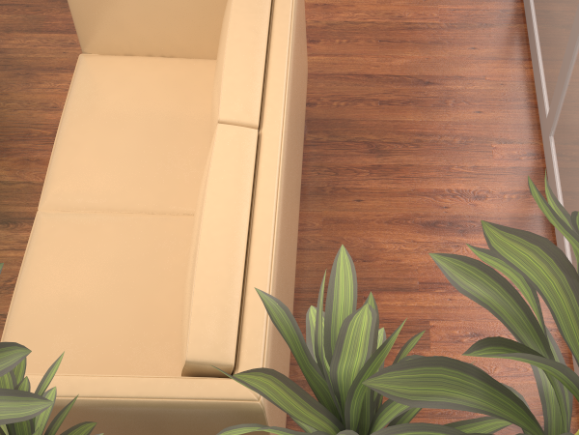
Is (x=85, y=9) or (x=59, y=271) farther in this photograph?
(x=85, y=9)

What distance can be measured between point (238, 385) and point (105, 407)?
12.9 inches

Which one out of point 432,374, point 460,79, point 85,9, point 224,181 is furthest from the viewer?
point 460,79

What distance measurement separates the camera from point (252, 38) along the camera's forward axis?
110 inches

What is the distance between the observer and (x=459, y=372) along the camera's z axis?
1.06m

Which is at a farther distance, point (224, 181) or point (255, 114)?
point (255, 114)

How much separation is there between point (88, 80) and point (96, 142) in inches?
12.7

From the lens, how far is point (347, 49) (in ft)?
13.0

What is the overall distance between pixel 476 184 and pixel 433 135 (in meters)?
0.31

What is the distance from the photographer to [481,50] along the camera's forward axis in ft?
12.9

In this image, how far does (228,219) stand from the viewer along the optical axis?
2346 millimetres

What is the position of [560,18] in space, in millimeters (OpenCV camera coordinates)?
(1057, -772, 3341)

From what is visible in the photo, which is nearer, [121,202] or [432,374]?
[432,374]

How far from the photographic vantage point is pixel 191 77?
10.8 feet

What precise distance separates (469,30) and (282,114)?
172cm

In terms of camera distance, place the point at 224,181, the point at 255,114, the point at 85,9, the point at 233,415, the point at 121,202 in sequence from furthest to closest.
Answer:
the point at 85,9, the point at 121,202, the point at 255,114, the point at 224,181, the point at 233,415

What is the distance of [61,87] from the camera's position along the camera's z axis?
154 inches

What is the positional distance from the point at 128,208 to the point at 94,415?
98 centimetres

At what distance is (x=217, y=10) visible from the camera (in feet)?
10.6

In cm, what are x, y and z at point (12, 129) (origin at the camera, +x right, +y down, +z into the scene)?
(-116, -36, 376)

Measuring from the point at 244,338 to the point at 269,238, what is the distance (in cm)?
32

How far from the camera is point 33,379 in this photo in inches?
83.2

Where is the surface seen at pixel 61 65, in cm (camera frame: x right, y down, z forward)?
(-101, -67, 398)
